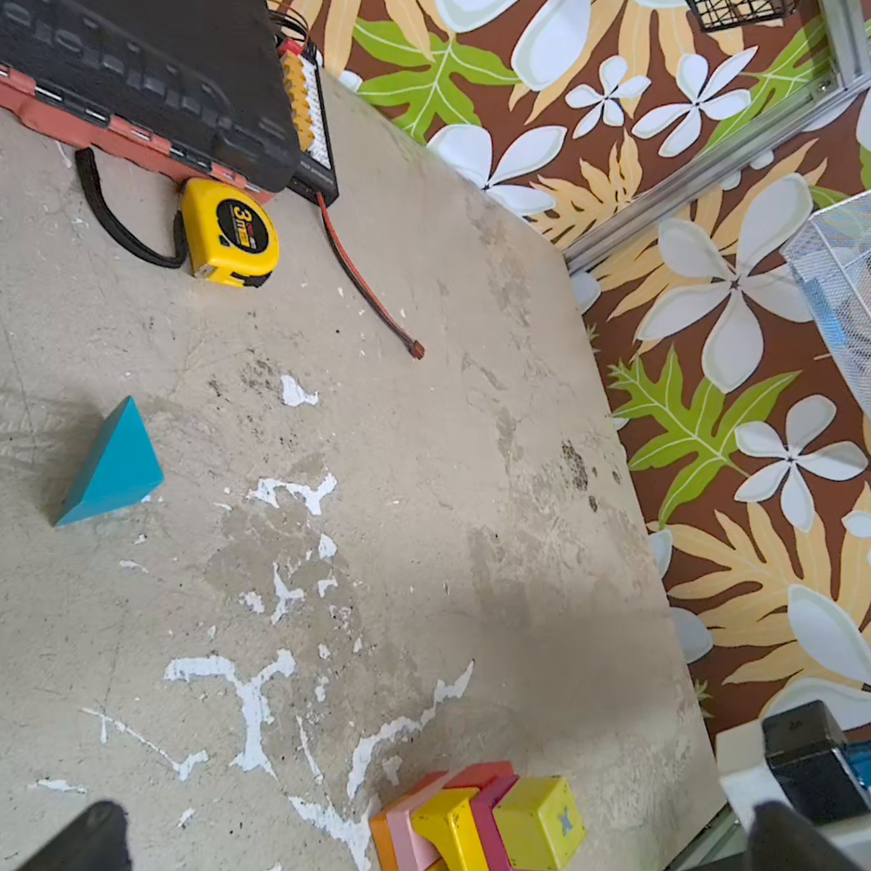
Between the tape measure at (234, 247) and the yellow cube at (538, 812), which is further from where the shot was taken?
The tape measure.
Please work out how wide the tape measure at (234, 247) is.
0.054 m.
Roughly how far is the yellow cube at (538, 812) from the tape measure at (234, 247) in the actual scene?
0.333 m.
